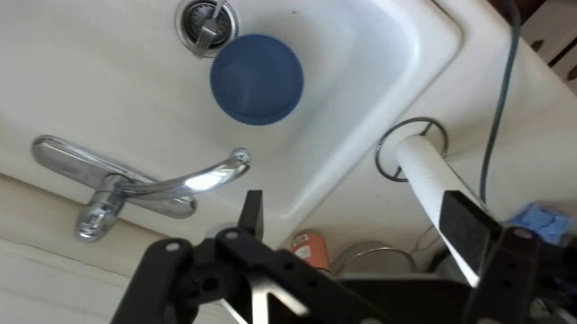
What's the camera's distance to pixel column 556, row 148 (cm)?
=> 58.8cm
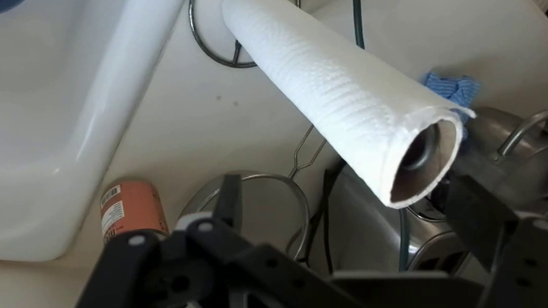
What's the camera's distance to pixel column 128, row 285 (cm)?
=> 9.0cm
